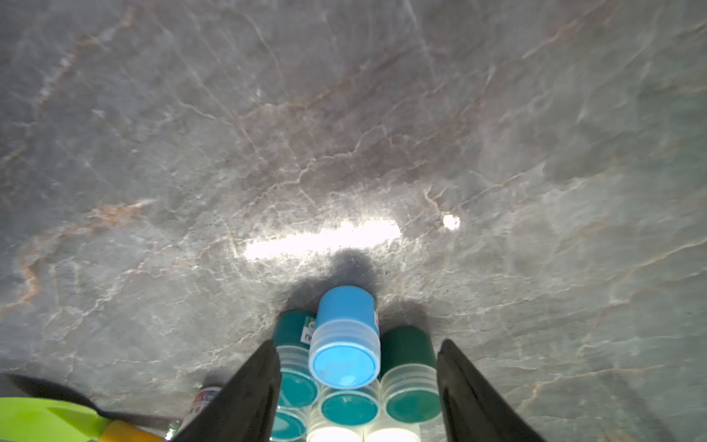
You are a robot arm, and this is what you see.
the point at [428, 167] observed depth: 108 millimetres
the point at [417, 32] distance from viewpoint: 87 millimetres
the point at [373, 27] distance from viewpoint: 86 millimetres
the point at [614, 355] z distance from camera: 160 millimetres
